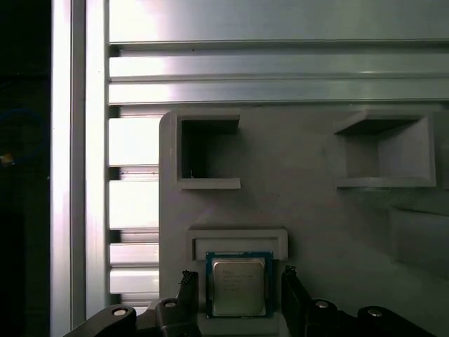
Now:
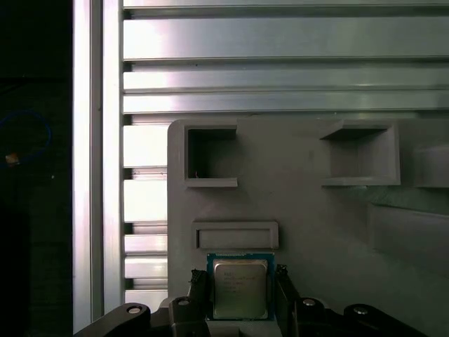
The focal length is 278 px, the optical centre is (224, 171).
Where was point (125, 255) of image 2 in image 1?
[111, 266]
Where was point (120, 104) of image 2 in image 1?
[105, 93]
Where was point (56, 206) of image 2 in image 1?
hidden
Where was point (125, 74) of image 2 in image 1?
[111, 59]
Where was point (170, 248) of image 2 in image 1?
[162, 259]
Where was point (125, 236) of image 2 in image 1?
[111, 245]
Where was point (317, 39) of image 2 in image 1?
[330, 20]
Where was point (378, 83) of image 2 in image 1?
[400, 70]
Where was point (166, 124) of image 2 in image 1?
[158, 117]
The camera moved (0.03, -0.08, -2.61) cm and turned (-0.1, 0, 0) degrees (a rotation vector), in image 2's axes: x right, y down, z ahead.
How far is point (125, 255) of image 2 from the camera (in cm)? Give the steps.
In image 1: (111, 266)
Lens distortion: small
With the camera's turn undone = (111, 266) rotated by (0.1, 0, 0) degrees = (111, 265)
Disparity in x = 111 - 125 = -14 px
Pixels from centre = 111 - 224 = -113 px
Depth = (focal length * move right - pixels from centre * move ahead) / disparity = (278 * 0.03 - (-113) * (-2.61)) / (-14) = (8.34 - 294.93) / (-14) = -286.59 / (-14) = 20.5 cm
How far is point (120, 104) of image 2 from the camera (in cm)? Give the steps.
In image 1: (105, 93)
Lens distortion: small
With the camera's turn undone = (105, 93) rotated by (0.1, 0, 0) degrees = (105, 92)
Disparity in x = 105 - 120 = -15 px
Pixels from centre = 105 - 224 = -119 px
Depth = (focal length * move right - pixels from centre * move ahead) / disparity = (278 * 0.03 - (-119) * (-2.61)) / (-15) = (8.34 - 310.59) / (-15) = -302.25 / (-15) = 20.1 cm
